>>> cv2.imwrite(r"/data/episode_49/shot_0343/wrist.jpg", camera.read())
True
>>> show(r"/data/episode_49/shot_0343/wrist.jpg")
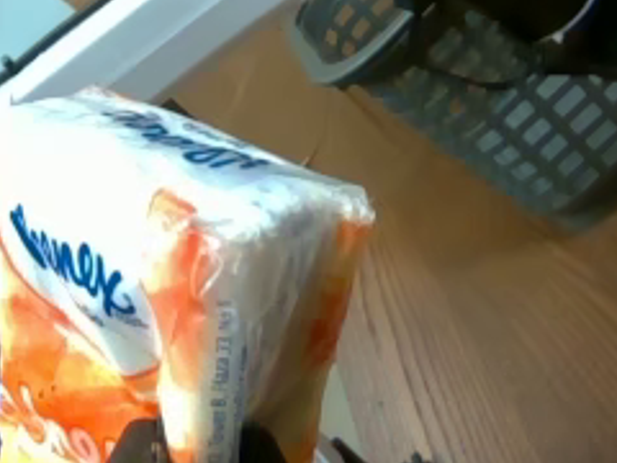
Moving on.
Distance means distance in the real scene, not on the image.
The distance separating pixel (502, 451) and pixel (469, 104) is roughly 10.7 inches.
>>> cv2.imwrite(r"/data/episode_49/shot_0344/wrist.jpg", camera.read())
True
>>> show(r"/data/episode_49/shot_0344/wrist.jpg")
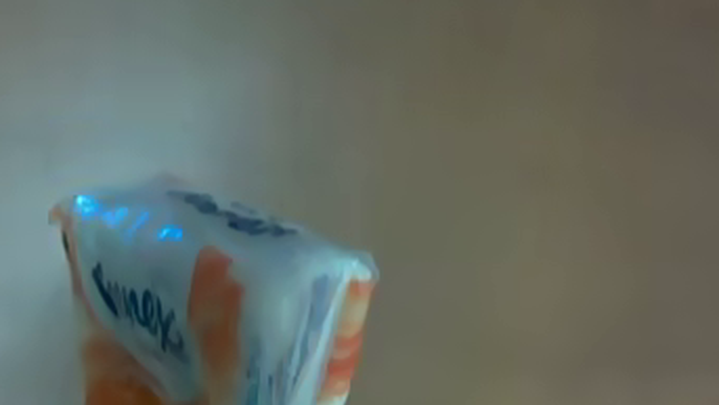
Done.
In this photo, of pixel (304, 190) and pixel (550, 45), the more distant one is pixel (550, 45).
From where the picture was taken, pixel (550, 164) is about 17.5 inches away.
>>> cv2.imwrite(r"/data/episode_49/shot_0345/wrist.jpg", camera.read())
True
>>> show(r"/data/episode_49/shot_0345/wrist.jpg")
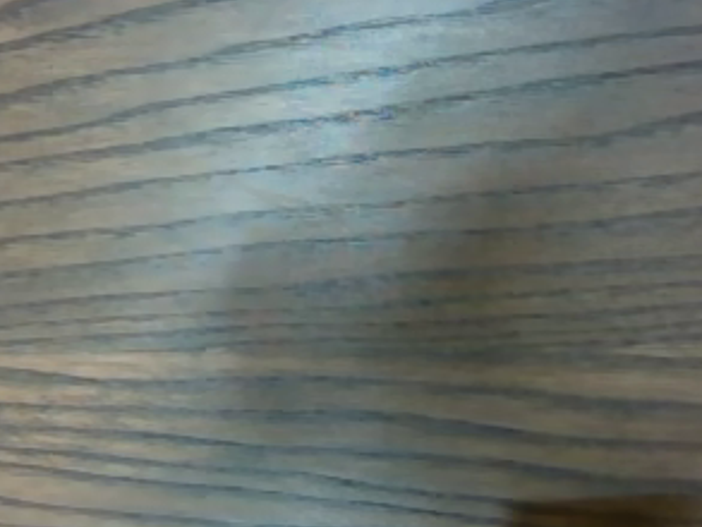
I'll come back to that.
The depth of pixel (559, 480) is 7.1 inches.
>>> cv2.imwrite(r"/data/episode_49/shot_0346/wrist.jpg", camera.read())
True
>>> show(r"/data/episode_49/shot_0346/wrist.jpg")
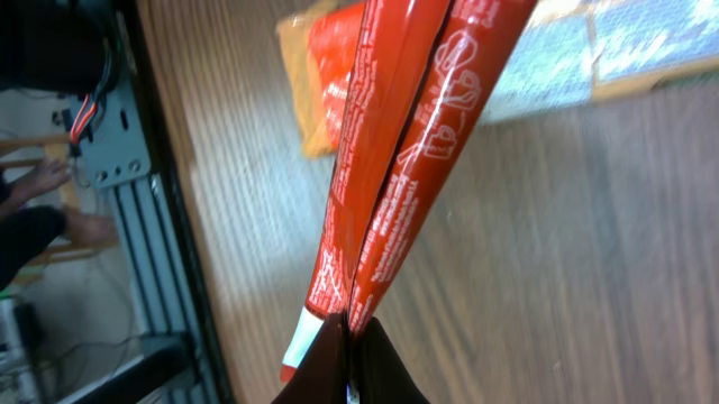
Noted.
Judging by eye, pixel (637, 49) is 6.4 inches from the camera.
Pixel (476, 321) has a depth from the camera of 9.1 inches.
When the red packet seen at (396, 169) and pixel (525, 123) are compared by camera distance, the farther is pixel (525, 123).
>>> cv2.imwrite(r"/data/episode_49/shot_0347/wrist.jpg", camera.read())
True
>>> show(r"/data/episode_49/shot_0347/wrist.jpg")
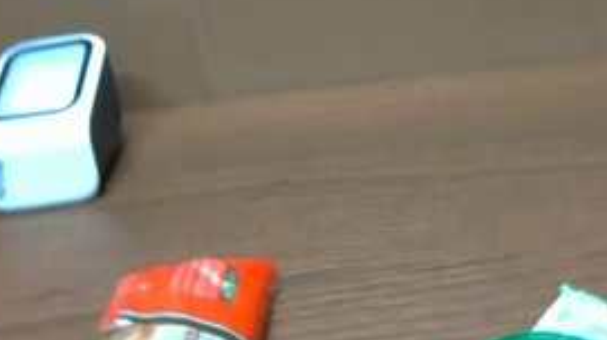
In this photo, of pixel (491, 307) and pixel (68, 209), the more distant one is pixel (68, 209).
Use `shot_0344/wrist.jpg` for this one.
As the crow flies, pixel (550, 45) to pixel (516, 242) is 4.9 inches.
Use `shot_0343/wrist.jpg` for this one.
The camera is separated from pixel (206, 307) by 3.2 inches.
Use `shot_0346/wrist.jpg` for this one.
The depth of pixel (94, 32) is 10.3 inches.
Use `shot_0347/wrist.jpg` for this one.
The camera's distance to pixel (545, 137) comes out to 19.6 inches.
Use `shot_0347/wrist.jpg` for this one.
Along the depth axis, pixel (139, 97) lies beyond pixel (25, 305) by 9.3 inches.
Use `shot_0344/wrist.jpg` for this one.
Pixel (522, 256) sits 17.1 inches from the camera.
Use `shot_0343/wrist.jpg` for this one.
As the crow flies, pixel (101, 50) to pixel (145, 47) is 0.8 inches.
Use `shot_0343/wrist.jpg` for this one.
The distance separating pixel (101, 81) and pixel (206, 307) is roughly 13.2 inches.
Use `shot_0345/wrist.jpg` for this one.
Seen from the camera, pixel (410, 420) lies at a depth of 7.2 inches.
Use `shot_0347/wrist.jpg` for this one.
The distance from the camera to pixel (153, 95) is 26.3 inches.
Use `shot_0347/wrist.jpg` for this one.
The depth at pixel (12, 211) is 21.1 inches.
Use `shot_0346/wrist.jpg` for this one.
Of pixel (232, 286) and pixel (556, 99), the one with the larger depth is pixel (232, 286).
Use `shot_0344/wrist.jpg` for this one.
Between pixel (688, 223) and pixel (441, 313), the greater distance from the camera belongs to pixel (688, 223).
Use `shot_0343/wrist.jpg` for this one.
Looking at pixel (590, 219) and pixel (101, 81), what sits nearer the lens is pixel (101, 81).
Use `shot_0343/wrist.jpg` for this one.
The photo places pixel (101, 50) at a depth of 15.3 inches.
